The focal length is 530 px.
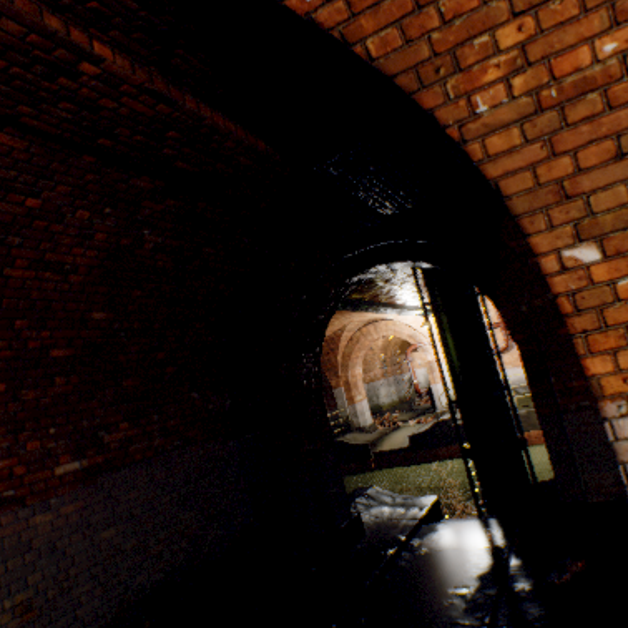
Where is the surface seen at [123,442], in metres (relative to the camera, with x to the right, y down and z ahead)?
(-2.07, 1.41, 5.71)

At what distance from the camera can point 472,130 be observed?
89.9 inches

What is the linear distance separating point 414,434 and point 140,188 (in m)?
17.4

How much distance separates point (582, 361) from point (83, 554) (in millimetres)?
4747

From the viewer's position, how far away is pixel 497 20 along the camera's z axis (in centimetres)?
209

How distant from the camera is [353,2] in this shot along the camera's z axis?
2.14 meters

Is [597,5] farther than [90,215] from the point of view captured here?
No

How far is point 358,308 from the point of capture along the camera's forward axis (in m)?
14.2

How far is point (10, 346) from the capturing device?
15.0ft

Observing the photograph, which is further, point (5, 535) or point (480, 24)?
point (5, 535)

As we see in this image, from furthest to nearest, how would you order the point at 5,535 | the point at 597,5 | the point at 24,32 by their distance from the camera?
the point at 5,535 > the point at 24,32 > the point at 597,5

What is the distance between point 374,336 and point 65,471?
19185 mm

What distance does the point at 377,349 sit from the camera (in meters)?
28.4

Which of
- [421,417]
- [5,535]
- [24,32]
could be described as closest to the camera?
[24,32]

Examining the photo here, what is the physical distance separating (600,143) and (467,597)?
553cm

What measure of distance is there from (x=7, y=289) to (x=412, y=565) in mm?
6162

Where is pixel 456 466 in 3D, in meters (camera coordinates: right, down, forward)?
(5.25, 5.66, 19.70)

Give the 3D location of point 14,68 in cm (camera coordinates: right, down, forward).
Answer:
(-163, -132, 287)

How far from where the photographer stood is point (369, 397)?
28973 mm

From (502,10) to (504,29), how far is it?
64 mm

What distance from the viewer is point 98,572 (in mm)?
5047

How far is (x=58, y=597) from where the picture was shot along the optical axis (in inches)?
182
